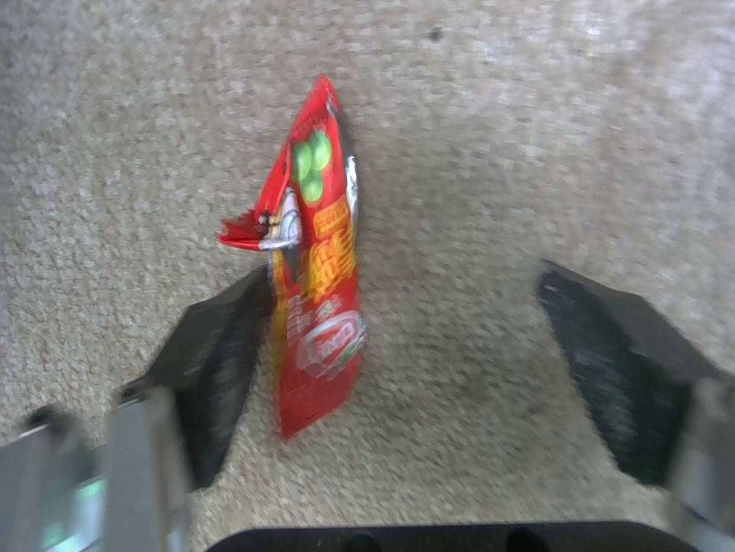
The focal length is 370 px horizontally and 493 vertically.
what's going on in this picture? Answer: a red snack packet with green and yellow printing lies on a beige carpet between the dark fingers of a gripper.
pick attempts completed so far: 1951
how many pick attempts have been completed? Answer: 1951 pick attempts
distance from camera to point x=266, y=153, in centimetres? Leave out the unit. Answer: 12.3
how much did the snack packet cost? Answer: i can't tell the price from this photo.
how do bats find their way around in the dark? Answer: most bats use echolocation, making high-pitched sounds and listening for the echoes.
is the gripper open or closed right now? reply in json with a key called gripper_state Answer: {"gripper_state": "open"}
